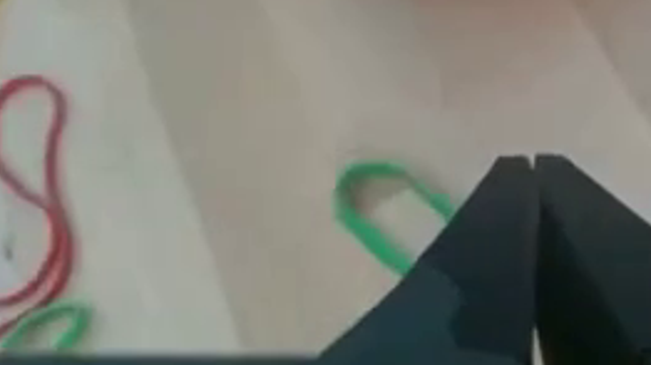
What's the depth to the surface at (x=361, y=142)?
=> about 26.2 cm
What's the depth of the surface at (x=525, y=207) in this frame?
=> about 8.9 cm
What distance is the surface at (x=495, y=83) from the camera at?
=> about 25.3 cm
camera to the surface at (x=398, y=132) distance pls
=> about 25.9 cm
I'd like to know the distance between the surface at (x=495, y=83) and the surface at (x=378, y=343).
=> about 20.1 cm
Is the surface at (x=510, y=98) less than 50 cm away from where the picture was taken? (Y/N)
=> Y
